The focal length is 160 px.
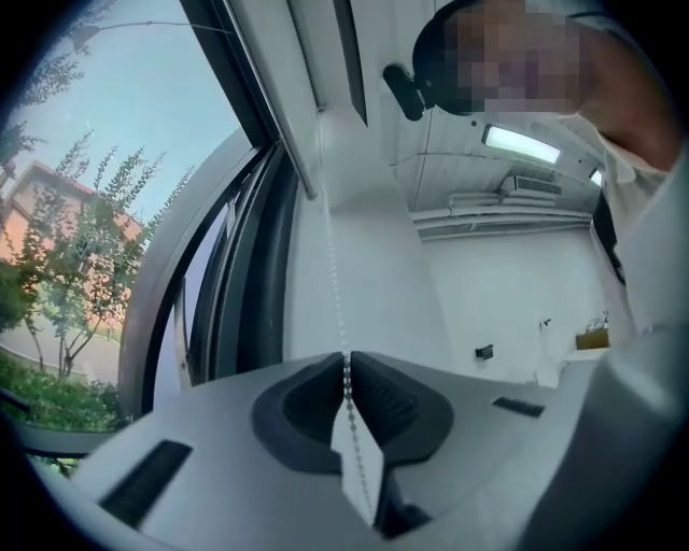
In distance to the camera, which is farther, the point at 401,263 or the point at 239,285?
the point at 401,263

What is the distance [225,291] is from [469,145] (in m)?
2.192

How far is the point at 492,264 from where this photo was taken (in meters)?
1.749

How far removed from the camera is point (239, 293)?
0.628 ft

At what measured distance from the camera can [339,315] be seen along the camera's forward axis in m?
0.222

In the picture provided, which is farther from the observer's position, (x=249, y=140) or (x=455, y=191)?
(x=455, y=191)

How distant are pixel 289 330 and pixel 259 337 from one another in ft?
0.149

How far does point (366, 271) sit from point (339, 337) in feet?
0.338

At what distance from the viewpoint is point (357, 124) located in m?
0.495

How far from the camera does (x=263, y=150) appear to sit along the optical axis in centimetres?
33.8

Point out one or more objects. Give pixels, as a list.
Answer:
- chain [333,269]
- white bar [282,86]

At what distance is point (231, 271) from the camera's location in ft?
0.600

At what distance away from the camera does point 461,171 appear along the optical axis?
1.419 metres

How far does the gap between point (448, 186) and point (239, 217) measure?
7.146ft

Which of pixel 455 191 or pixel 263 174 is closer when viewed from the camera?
pixel 263 174

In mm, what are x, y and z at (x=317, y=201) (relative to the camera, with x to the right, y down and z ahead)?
(-60, -156, 329)

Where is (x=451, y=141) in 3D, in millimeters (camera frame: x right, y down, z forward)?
(1049, -1305, 1149)

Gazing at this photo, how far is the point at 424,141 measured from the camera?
118.5cm
